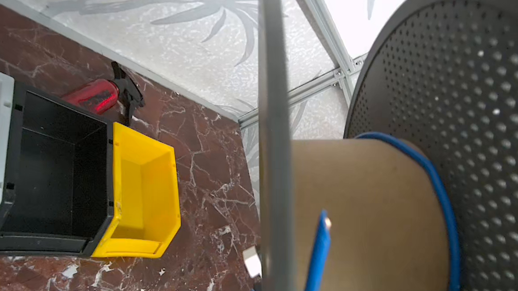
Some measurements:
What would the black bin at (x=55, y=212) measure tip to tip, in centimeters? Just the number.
18
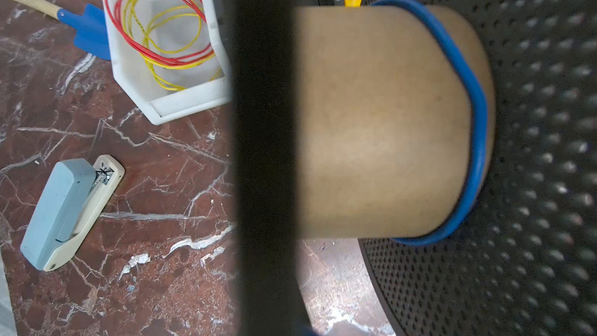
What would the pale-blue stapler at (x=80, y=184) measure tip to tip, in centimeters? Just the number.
14
